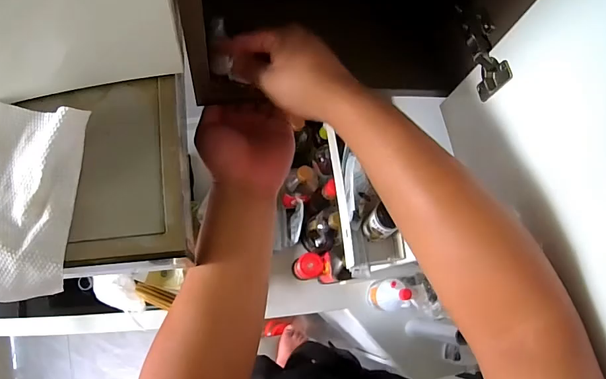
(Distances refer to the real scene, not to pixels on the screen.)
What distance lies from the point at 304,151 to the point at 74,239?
71.7 centimetres

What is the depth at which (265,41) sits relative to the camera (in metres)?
0.358

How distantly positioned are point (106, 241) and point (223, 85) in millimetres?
210

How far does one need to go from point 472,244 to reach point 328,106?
16.5 cm

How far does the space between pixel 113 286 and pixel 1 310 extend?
0.469m

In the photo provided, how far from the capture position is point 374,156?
34.5 centimetres

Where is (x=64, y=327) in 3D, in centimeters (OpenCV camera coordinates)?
(-70.9, 40.5, 101.0)

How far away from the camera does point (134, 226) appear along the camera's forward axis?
29.5cm

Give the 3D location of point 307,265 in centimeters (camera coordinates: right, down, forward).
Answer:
(1.3, 18.5, 99.1)

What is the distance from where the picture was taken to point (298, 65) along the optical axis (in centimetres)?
34.4

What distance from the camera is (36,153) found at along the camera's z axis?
0.926ft

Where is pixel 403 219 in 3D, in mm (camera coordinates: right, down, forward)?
(87, 24, 342)

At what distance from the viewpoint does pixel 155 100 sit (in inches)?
12.90

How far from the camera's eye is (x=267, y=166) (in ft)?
1.333

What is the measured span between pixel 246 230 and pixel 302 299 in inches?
28.19

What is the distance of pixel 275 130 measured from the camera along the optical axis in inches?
17.39

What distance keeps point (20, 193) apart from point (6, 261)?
59 millimetres

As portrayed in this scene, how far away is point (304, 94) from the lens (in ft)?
1.153

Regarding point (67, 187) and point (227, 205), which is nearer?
point (67, 187)
